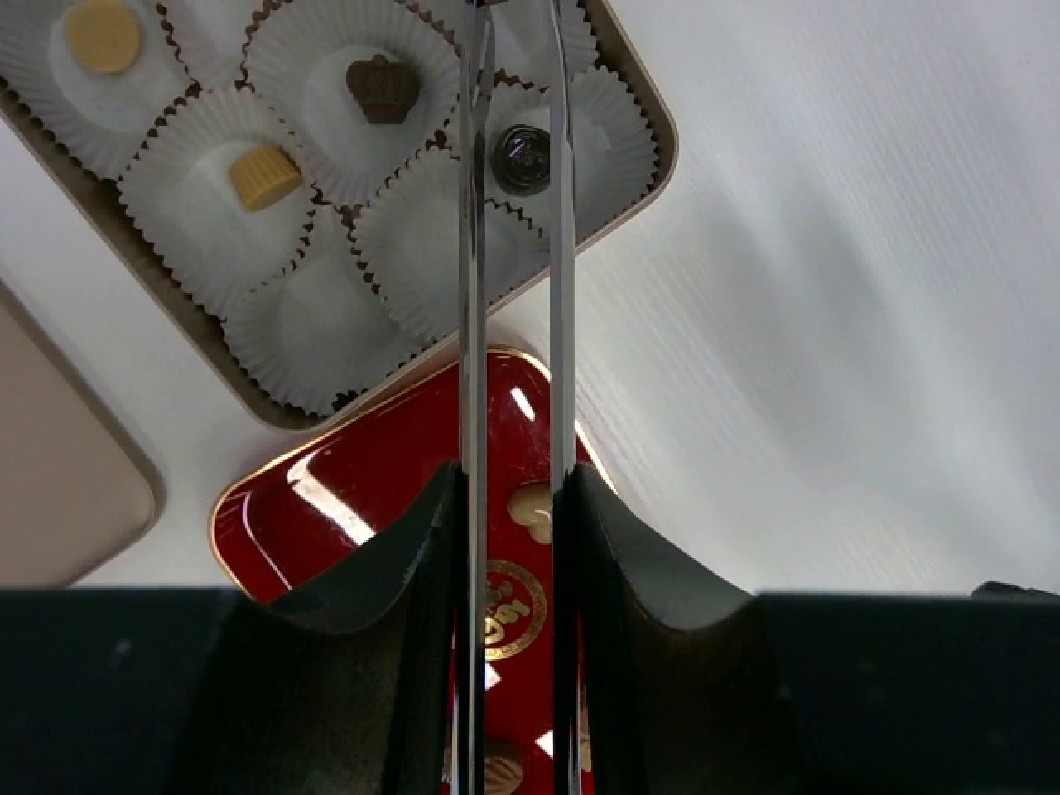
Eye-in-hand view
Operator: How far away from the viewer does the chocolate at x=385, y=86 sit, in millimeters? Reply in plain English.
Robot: The chocolate at x=385, y=86 lies at roughly 247 millimeters from the camera.
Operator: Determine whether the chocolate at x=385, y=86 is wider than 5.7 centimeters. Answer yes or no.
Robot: No.
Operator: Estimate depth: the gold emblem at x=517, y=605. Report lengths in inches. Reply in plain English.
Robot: From where the picture was taken, the gold emblem at x=517, y=605 is about 12.6 inches away.
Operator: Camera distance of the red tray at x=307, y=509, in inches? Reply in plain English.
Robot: The red tray at x=307, y=509 has a depth from the camera of 11.8 inches.
